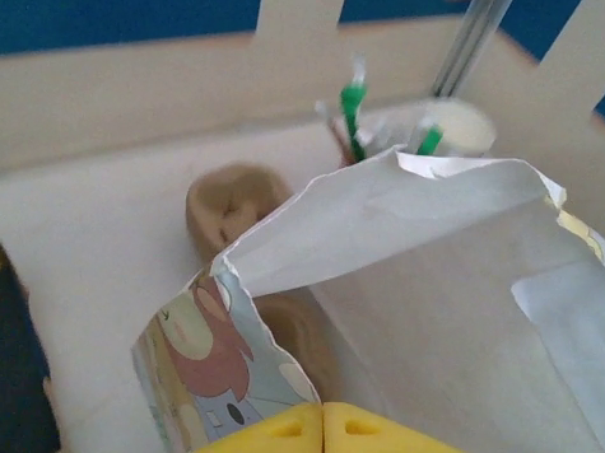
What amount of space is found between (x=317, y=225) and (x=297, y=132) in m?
0.611

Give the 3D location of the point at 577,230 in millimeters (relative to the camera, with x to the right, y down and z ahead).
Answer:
(79, 1, 141)

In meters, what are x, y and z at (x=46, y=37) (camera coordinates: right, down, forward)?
(-0.257, -0.190, 0.514)

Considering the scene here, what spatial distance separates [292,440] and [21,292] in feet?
1.507

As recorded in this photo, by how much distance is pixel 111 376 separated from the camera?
45.6 cm

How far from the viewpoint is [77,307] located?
49.1 centimetres

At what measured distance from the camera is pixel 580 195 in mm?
753

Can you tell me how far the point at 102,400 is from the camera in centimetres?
44.0

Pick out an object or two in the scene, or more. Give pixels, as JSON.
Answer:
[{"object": "paper bag", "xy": [456, 308]}]

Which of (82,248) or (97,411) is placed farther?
(82,248)

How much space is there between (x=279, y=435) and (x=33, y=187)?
58.2 centimetres

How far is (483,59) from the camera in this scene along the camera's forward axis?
844 mm

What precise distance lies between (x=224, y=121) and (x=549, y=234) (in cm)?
62.5

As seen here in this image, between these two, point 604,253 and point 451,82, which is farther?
point 451,82

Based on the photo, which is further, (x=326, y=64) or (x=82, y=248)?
(x=326, y=64)

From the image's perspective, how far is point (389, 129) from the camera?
1.511 ft

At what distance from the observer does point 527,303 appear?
0.560 feet

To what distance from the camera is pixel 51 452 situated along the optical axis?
1.288 feet
